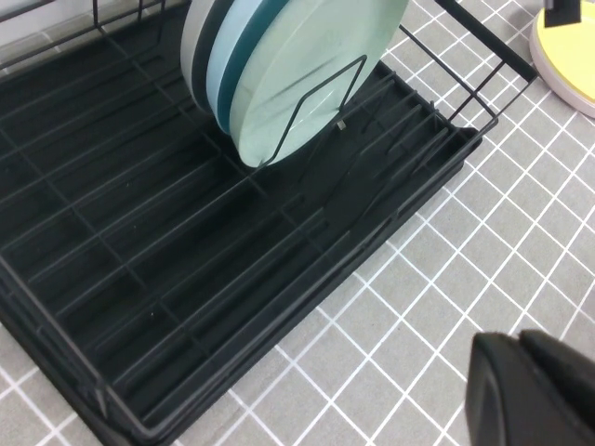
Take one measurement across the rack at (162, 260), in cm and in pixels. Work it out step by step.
True span ≈ 32.0 cm
Opposite edges: (93, 18), (341, 280)
Span in pixels = √((341 − 93)² + (280 − 18)²) = 361 px
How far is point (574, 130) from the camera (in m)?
0.66
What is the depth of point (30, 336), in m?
0.38
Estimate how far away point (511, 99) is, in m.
0.64
